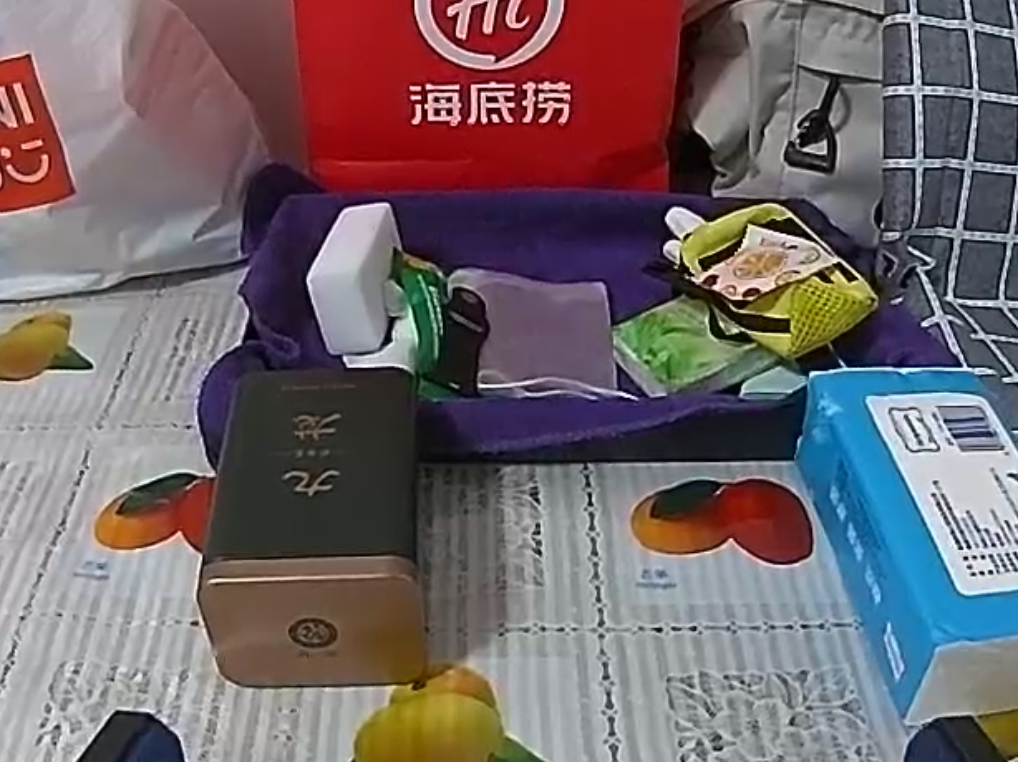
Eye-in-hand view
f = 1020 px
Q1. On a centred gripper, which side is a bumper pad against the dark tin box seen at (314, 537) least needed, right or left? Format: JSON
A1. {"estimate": "right"}

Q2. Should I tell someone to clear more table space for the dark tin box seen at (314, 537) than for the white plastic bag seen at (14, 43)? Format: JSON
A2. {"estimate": "no"}

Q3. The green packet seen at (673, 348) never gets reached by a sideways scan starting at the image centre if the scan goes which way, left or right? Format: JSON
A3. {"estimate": "left"}

